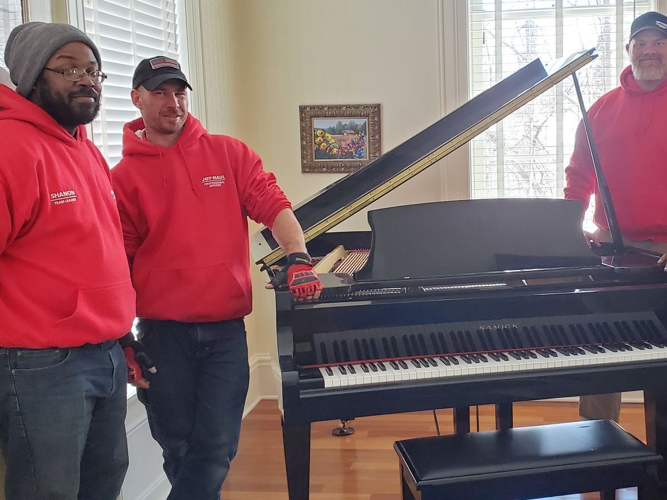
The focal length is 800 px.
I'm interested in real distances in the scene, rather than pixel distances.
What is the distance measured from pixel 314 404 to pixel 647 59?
1.99m

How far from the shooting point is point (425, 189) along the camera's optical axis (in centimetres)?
446

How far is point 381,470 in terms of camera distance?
3473 mm

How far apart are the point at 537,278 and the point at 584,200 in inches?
35.8

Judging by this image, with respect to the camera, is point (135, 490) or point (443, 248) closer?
point (443, 248)

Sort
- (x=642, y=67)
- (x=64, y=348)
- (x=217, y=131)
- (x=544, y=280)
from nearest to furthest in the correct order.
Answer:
(x=64, y=348) < (x=544, y=280) < (x=642, y=67) < (x=217, y=131)

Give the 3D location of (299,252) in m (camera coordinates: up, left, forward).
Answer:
(-0.01, 0.10, 2.50)

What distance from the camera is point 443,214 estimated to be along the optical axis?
8.73 ft

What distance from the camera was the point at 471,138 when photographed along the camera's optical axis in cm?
272

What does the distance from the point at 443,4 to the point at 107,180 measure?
8.54 feet

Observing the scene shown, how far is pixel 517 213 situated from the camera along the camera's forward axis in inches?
105

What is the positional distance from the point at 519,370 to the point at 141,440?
1656mm

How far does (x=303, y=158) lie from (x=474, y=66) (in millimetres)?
1078

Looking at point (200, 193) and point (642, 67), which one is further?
point (642, 67)

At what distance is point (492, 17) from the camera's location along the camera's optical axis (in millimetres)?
4317

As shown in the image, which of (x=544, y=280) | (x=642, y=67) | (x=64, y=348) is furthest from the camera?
(x=642, y=67)

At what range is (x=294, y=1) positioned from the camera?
4458 millimetres

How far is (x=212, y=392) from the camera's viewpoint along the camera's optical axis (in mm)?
2653

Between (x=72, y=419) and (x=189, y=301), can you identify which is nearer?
(x=72, y=419)

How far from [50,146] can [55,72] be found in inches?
7.3

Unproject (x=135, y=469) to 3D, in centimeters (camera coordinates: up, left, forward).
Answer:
(-86, 77, 320)

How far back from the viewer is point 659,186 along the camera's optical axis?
10.4 ft

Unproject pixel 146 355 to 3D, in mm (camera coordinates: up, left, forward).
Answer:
(-335, 588, 2582)
